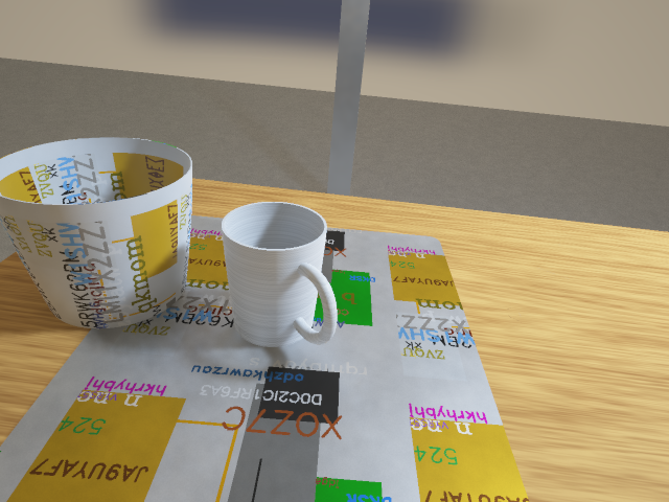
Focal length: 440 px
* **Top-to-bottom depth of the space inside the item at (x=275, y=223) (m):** 0.092
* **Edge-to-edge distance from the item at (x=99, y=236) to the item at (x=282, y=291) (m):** 0.039
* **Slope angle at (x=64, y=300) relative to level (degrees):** 81
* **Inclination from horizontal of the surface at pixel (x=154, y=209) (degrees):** 86
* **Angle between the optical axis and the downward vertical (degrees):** 59
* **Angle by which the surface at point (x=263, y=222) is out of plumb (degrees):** 3
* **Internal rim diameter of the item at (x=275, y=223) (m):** 0.078
